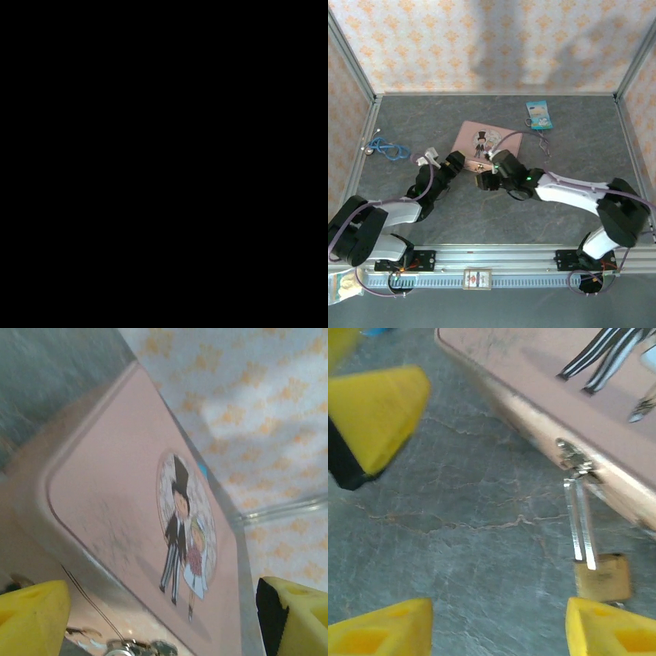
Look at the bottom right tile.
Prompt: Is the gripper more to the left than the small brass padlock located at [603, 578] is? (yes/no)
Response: yes

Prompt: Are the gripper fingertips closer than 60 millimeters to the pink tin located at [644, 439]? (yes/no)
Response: no

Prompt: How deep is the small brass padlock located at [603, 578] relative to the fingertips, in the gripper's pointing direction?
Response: around 0.059 meters

